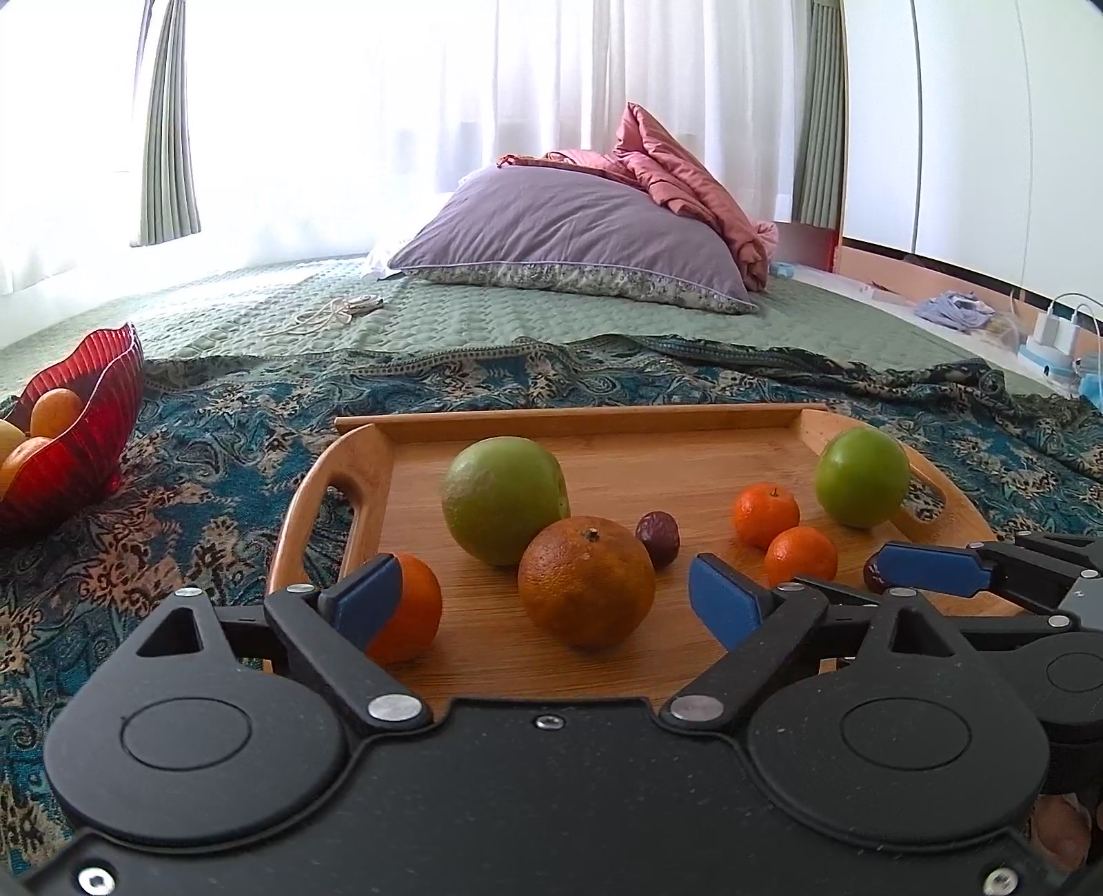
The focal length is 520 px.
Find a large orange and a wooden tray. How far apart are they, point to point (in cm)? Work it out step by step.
Large orange: pixel (584, 573), depth ≈ 17.6 cm
Wooden tray: pixel (683, 458), depth ≈ 33.9 cm
Difference in the image plane ≈ 8.5 cm
Depth difference = 33.9 - 17.6 = 16.3 cm
Distance = √(difference in the image plane² + depth difference²) = √(8.5² + 16.3²) = 18.4 cm
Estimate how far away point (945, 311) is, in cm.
92.4
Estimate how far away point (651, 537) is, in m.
0.235
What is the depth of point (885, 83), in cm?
106.6
